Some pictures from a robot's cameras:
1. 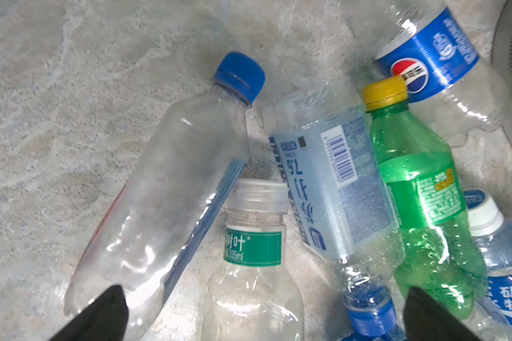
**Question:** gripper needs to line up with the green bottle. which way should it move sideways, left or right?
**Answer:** Right.

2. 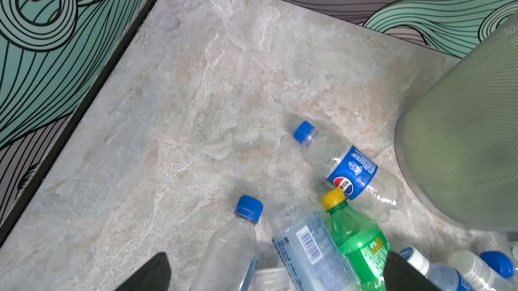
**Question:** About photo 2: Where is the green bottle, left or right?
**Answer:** Right.

